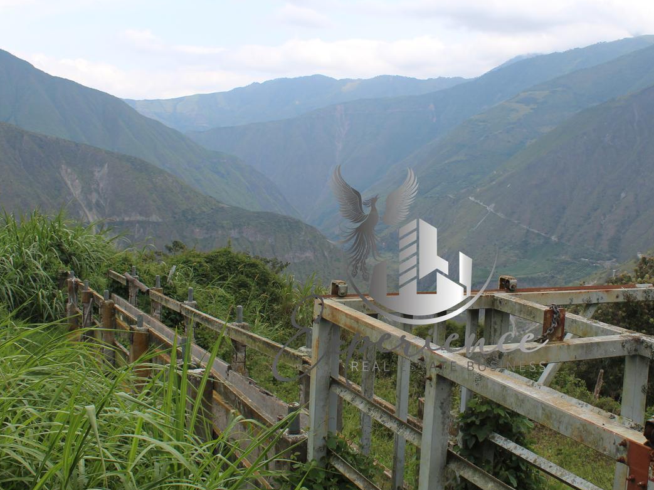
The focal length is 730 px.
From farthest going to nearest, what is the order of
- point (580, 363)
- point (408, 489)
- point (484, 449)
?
point (580, 363) → point (408, 489) → point (484, 449)

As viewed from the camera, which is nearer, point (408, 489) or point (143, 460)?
point (143, 460)

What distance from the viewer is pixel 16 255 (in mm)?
8742

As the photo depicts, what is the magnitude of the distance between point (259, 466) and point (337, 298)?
3.16 ft

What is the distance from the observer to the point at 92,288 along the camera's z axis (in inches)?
370

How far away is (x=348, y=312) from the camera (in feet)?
11.4

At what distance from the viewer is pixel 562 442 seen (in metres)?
6.44

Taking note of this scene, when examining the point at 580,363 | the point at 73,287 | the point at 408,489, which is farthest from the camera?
the point at 580,363

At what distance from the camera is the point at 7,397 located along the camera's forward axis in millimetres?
2984

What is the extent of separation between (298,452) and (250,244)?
252ft

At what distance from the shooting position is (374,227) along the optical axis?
454cm

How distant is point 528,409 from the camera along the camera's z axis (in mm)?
2331

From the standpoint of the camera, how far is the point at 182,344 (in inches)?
236

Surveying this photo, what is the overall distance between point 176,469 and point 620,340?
1992 millimetres

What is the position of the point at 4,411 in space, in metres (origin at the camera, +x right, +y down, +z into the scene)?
(-1.21, 0.63, 2.88)

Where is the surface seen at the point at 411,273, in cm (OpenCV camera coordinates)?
(48, 16, 410)

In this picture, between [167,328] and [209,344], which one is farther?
[209,344]

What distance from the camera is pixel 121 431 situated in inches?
120

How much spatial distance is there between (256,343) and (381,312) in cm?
135

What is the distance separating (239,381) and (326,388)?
119 cm

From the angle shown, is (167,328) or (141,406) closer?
(141,406)

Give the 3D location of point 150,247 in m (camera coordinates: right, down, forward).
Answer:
(-3.27, 0.05, 13.97)

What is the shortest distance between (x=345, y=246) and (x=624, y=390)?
1.84 meters
